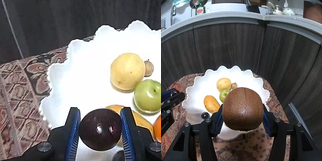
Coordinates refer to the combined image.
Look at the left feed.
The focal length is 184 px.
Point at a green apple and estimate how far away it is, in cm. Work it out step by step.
Position in the image: (150, 96)
Edges: (144, 113), (155, 80)
Apparent size = sqrt((155 - 144)**2 + (113 - 80)**2) = 35 px
Actual size ~ 4.7 cm
Distance from the camera = focal length * actual size / apparent size = 184 * 4.7 / 35 = 24.7 cm
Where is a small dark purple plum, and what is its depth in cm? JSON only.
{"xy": [100, 129], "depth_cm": 10.1}
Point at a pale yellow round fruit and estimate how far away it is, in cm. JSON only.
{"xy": [127, 71], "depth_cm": 26.0}
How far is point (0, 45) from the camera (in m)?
0.411
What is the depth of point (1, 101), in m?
0.287
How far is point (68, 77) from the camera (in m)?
0.267
